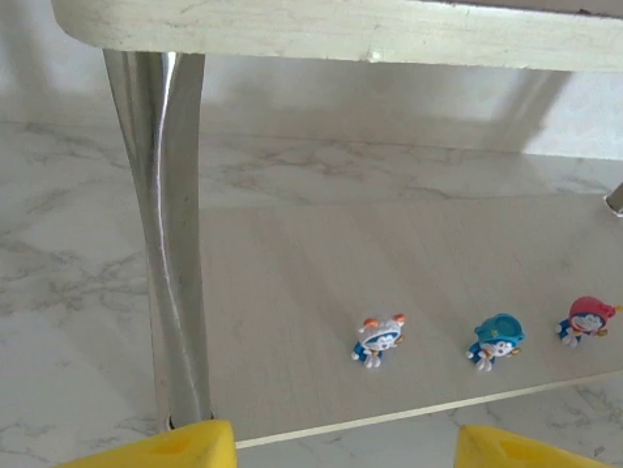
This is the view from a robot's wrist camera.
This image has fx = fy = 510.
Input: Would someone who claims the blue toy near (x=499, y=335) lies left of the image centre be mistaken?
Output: Yes.
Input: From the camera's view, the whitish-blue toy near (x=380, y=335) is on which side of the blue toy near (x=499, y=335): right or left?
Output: Left.
